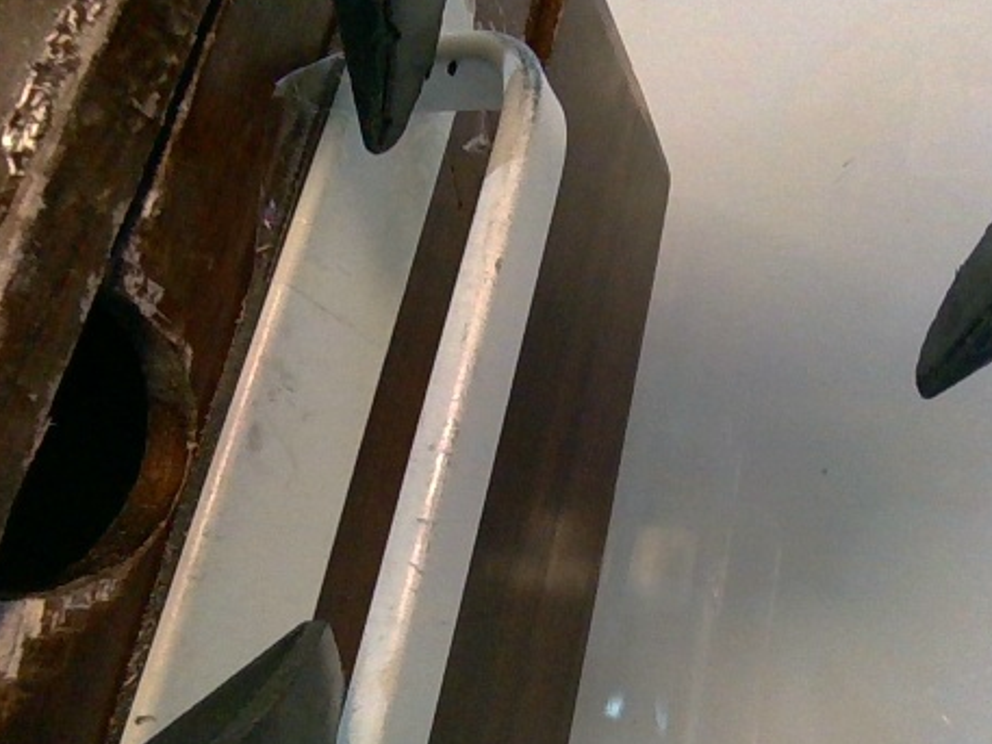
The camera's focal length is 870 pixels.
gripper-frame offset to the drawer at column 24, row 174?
Left 7.5cm; up 4.7cm; forward 2.3cm
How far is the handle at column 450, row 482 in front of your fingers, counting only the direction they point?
Approx. 2.3cm
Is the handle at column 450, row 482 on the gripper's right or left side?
Left
